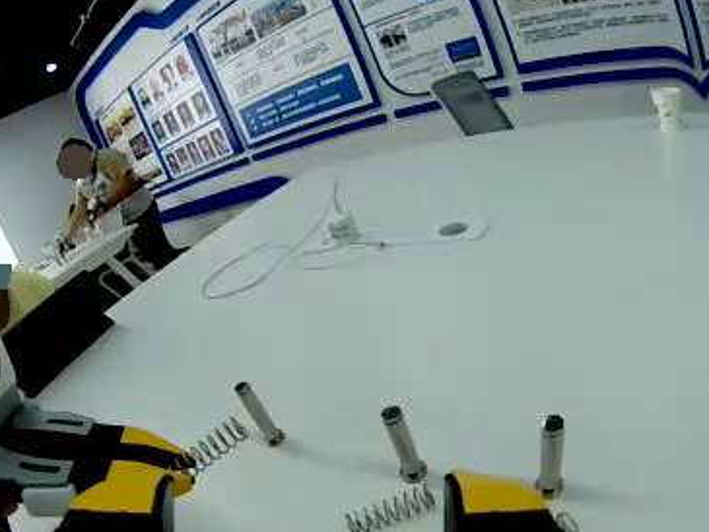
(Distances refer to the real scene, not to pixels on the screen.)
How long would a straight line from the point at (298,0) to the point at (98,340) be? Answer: 233 cm
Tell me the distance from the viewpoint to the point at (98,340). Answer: 63 cm
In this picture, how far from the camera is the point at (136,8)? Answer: 265 cm
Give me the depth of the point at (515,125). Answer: 200 cm
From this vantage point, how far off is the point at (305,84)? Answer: 246 cm
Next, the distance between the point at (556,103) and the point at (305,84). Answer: 154 cm
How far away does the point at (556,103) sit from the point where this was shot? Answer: 181 cm
